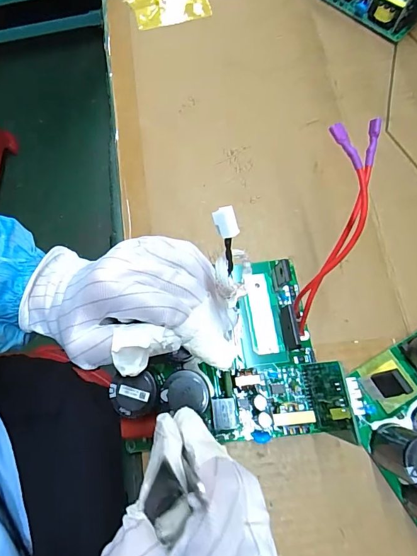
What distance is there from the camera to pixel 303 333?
29.3cm

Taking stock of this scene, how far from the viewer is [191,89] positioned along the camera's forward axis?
1.131ft

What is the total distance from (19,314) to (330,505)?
9.56 inches

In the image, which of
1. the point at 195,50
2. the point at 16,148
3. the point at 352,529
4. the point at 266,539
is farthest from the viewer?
the point at 16,148

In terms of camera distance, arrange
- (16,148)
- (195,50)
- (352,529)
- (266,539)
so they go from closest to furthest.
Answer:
(266,539)
(352,529)
(195,50)
(16,148)

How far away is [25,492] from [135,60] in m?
0.427

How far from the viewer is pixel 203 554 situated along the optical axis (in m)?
0.150

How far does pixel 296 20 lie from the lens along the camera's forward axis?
36.7 centimetres

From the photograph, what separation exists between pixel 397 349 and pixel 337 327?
0.135 ft

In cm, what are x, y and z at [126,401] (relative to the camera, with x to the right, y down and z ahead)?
(-5.1, 7.2, 23.3)

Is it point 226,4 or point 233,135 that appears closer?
point 233,135

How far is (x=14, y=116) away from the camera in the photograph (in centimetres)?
107.1

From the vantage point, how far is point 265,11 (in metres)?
0.364

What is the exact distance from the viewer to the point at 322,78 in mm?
357

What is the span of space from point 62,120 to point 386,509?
117.2 centimetres

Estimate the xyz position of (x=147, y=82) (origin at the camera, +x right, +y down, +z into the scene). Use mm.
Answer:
(-60, -189, 345)

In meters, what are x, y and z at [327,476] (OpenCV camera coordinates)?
(0.075, 0.129, 0.278)

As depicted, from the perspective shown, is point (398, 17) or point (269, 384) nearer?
point (269, 384)

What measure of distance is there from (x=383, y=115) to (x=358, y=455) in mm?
278

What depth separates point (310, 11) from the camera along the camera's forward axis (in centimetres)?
37.3

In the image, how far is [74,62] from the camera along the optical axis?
109.2 cm

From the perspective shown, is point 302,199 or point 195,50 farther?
point 195,50
